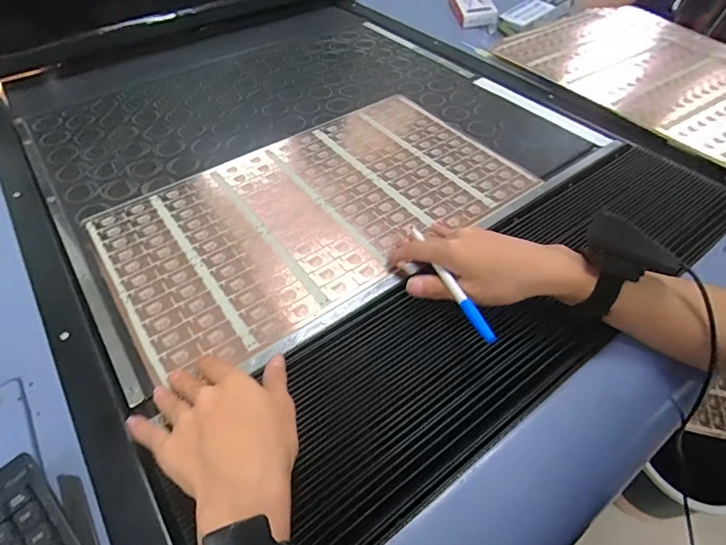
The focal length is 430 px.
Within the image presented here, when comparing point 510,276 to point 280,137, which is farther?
point 280,137

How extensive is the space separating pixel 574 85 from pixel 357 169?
0.415m

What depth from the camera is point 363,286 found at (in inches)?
17.92

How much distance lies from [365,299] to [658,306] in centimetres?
26.7

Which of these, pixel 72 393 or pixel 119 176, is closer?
pixel 72 393

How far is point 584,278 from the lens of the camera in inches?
14.76

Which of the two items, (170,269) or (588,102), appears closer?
(170,269)

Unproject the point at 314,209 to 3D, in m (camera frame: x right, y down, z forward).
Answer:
(-0.061, -0.079, 0.539)

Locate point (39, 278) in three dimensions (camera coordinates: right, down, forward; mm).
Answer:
(-356, 7, 470)

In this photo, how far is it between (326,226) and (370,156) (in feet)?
0.495

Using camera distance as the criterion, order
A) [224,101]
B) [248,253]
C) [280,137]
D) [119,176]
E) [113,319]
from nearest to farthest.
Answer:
[113,319] → [248,253] → [119,176] → [280,137] → [224,101]

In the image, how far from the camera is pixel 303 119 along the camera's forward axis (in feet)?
2.223

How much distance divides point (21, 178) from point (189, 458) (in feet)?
1.735

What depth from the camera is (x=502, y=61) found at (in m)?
0.778

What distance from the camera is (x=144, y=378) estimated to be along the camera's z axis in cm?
39.4

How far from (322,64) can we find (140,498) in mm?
733

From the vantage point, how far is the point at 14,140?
2.086 ft

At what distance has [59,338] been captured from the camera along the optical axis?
0.420 m

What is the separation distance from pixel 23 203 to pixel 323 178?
1.273ft

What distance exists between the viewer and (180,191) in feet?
1.846

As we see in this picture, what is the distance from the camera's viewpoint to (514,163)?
23.30 inches

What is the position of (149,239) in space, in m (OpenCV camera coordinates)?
(-0.255, -0.039, 0.509)

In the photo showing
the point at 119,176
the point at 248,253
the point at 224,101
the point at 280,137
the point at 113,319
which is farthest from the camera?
the point at 224,101
